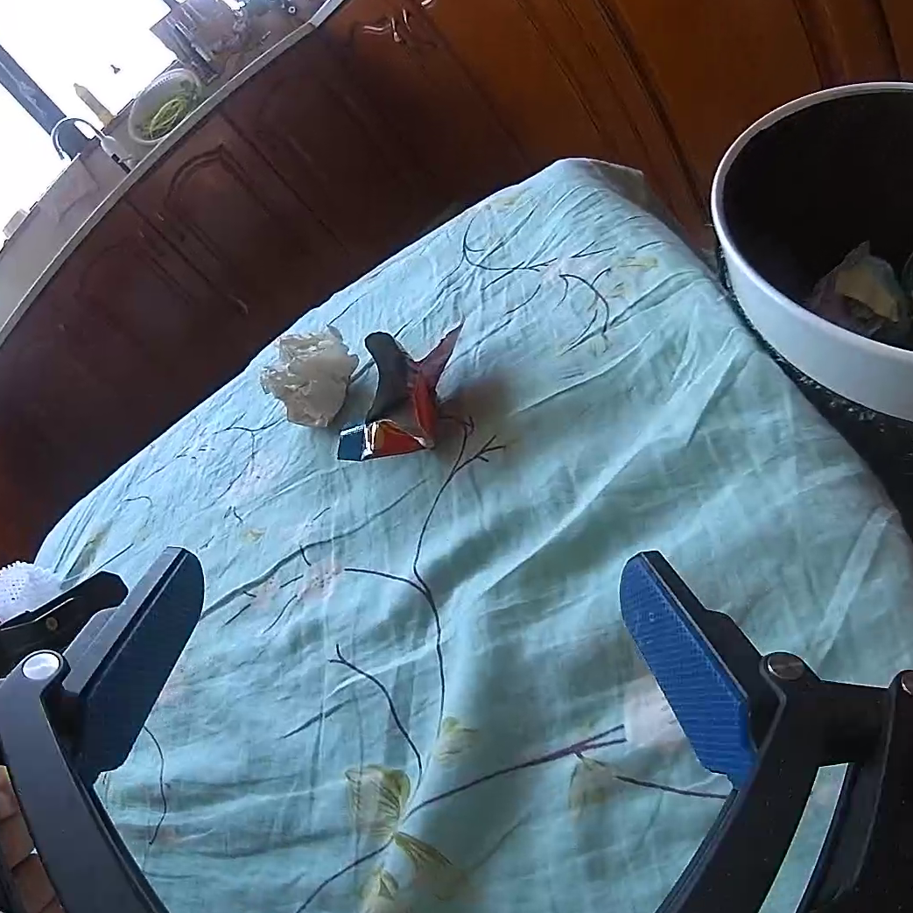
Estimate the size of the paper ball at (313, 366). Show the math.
True size ≈ 6.4 cm
Endpoints: (287, 416), (334, 329)
Size in pixels = sqrt((334 - 287)^2 + (416 - 329)^2) = 99 px
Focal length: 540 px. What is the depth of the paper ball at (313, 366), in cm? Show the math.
Distance = focal length * true size / size in pixels = 540 * 6.4 / 99 = 34.9 cm
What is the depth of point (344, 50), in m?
1.241
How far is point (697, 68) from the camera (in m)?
0.516
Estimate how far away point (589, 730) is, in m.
0.132
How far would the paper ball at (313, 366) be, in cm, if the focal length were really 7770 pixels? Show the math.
Distance = focal length * true size / size in pixels = 7770 * 6.4 / 99 = 502.3 cm
